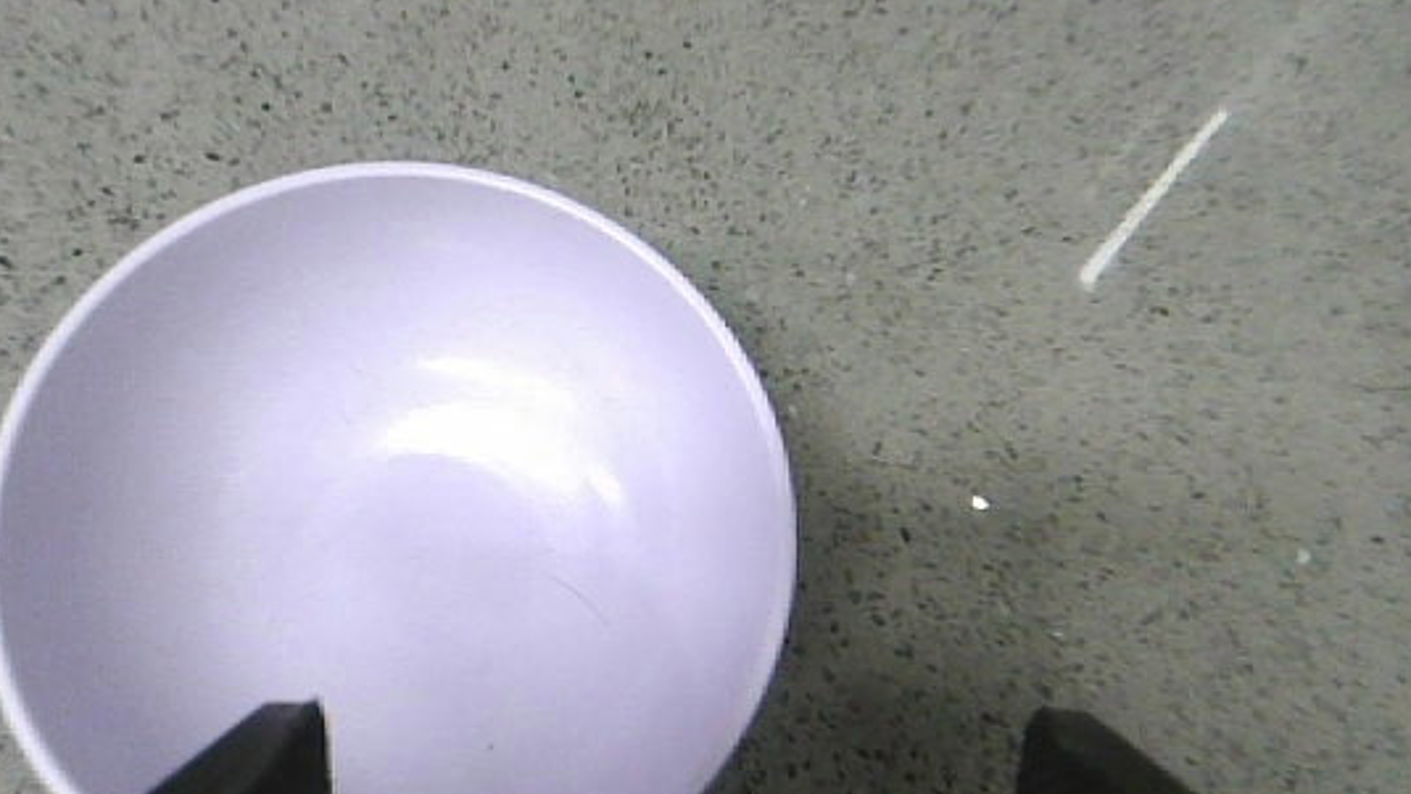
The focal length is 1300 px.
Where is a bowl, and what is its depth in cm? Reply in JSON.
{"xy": [394, 444], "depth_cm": 26.7}
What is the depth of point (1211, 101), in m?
0.342
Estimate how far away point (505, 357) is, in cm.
26.5
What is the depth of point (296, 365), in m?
0.256
